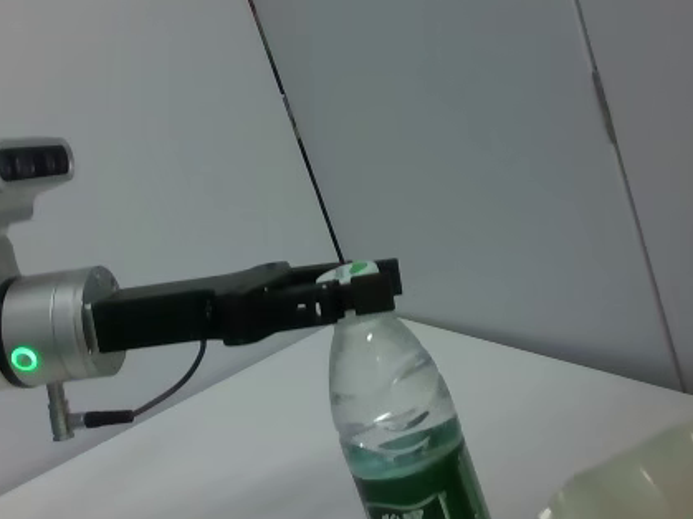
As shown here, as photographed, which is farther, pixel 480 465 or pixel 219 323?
pixel 480 465

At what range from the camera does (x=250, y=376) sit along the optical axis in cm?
93.4

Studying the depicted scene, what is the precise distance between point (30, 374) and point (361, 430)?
17.9 centimetres

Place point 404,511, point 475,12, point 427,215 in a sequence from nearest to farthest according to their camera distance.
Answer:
point 404,511
point 475,12
point 427,215

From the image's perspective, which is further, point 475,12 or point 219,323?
point 475,12

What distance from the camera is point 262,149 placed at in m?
0.935

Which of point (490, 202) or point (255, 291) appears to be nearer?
point (255, 291)

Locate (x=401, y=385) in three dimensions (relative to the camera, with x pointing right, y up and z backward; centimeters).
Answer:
(2.6, -5.9, -47.3)

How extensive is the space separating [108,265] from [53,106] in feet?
0.474

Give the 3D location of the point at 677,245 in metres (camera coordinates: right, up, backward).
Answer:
(0.203, 0.009, -0.624)

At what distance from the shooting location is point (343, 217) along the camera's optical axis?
0.956m

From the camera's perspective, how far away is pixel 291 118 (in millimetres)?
949

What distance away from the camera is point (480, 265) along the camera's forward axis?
0.804 m

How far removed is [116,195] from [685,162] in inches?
19.20

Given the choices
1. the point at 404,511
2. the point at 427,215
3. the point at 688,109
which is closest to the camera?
the point at 404,511

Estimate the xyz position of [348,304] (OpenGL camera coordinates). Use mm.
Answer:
(1, -22, -483)

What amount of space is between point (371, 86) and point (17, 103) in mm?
294

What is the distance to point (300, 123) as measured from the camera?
37.23 inches

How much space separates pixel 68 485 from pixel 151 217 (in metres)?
0.237

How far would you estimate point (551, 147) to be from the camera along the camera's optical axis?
678mm

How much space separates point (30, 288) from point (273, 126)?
44.8 cm

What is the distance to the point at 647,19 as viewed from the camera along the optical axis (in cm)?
56.8

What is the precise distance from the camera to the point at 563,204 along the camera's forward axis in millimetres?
692
